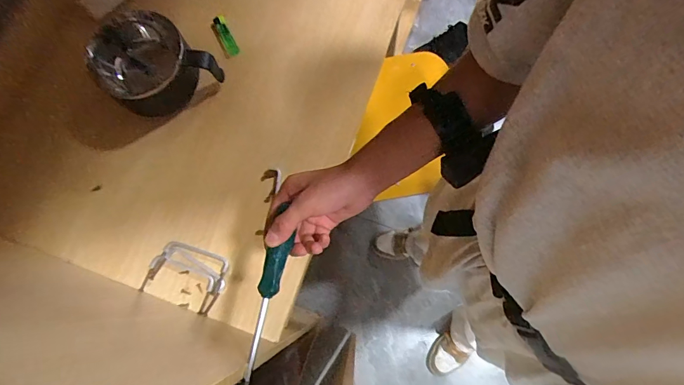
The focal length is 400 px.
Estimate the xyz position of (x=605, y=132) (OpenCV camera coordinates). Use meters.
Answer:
(0.152, -0.035, 0.228)

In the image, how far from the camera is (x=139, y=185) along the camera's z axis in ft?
2.10

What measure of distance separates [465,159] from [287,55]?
0.40m

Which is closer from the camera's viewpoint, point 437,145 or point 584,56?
point 584,56

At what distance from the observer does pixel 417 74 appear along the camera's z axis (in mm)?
1004

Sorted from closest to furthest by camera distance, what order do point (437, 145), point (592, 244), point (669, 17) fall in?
point (669, 17) → point (592, 244) → point (437, 145)

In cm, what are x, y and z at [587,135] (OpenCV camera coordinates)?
(15.2, -3.5, 24.4)

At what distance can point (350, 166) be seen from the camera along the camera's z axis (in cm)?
42.0

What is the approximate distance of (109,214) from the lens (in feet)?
2.06

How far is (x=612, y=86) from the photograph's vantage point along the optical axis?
0.730 feet

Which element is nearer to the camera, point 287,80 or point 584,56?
point 584,56

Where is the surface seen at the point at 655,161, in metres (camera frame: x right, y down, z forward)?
(0.156, -0.015, 0.197)

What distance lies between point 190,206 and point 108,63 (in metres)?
0.24

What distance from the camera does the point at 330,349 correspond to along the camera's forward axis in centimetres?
121.5

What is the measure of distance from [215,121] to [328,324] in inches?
31.40

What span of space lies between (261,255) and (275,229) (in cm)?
20.1

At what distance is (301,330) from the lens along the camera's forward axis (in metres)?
1.22

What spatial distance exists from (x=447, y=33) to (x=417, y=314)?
91.2 centimetres

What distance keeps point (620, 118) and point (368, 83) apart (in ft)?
1.57

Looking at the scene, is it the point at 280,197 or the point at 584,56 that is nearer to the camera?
the point at 584,56

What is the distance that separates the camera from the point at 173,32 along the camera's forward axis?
61.2 centimetres

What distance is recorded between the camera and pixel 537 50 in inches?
13.30

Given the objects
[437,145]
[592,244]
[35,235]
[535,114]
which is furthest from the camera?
[35,235]
